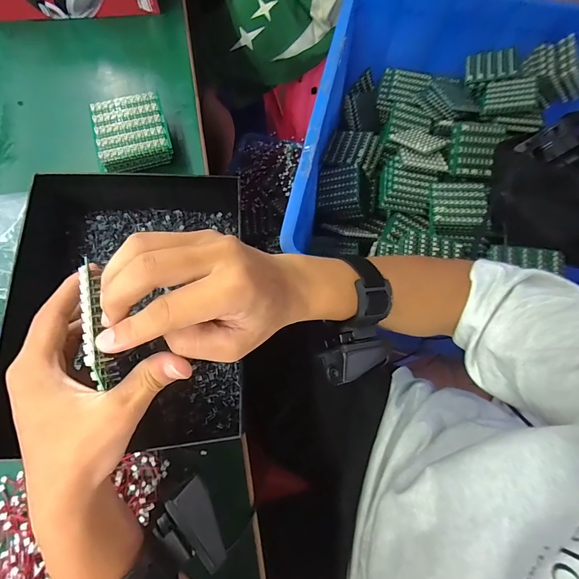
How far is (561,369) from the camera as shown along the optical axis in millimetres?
230

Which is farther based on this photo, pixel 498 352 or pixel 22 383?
pixel 498 352

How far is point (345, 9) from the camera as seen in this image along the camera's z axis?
0.599m

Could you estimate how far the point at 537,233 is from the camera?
0.505 meters

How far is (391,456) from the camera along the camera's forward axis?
0.434 meters

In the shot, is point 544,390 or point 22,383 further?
point 544,390

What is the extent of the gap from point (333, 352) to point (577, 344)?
0.162 metres

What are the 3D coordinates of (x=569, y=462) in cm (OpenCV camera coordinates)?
(18.0, 11.2, 22.2)

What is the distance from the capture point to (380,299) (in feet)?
0.886

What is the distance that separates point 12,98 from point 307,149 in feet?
1.321

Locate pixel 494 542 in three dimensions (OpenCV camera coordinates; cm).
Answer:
(16.0, 19.8, 26.9)

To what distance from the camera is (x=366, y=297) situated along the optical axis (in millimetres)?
259

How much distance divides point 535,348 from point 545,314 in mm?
29

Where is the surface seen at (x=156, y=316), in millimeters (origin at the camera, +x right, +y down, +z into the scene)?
(-70, 14, 181)

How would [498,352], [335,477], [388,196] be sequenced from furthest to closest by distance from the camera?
[388,196], [335,477], [498,352]

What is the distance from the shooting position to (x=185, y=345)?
19.7cm

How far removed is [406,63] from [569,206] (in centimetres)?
50.0

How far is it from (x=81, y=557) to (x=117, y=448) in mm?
57

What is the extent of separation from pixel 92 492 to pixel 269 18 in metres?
0.949

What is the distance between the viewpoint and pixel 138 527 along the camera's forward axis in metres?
0.225

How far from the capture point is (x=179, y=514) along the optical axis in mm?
233

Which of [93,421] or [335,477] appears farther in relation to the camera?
[335,477]

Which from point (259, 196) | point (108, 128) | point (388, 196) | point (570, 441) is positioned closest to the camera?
point (570, 441)
